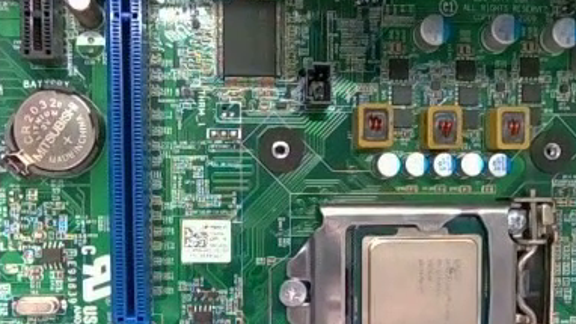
How much jaw opening does the coin battery require (millimetres)? Answer: 22 mm
From this vantage point, how far off is the cpu (millimetres)? Answer: 158 mm
I'd like the distance from the camera to the green motherboard. Report lengths in millimetres. Answer: 156 mm
Estimate depth: the coin battery. Report lengths in millimetres. Answer: 146 mm
